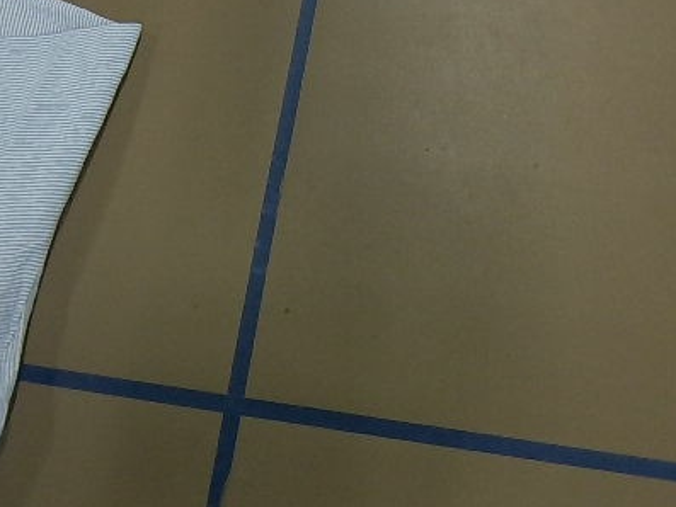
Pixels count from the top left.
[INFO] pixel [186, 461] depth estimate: 0.446 m.
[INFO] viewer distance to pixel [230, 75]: 0.496 m.
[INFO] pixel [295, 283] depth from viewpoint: 0.466 m.
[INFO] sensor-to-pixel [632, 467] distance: 0.437 m.
